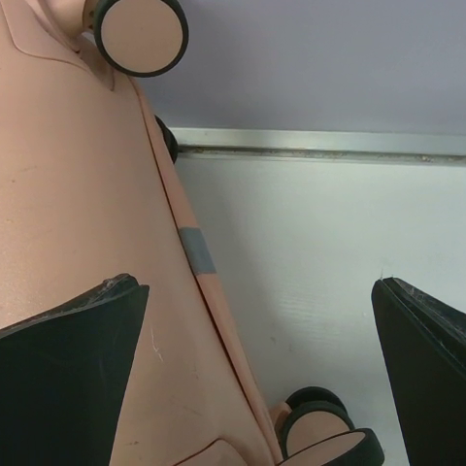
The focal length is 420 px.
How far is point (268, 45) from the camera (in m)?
0.313
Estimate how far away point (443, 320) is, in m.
0.098
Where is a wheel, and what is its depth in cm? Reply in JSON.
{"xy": [141, 26], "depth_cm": 24.4}
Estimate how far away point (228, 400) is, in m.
0.212
